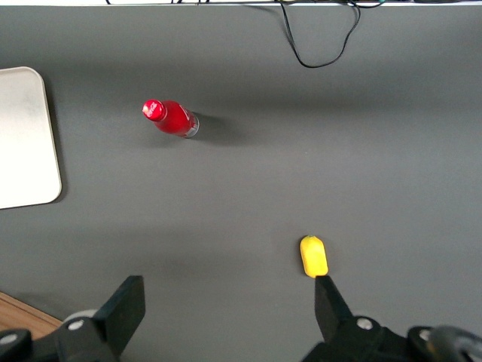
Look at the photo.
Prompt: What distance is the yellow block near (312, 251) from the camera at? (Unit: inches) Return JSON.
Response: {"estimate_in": 22.8}

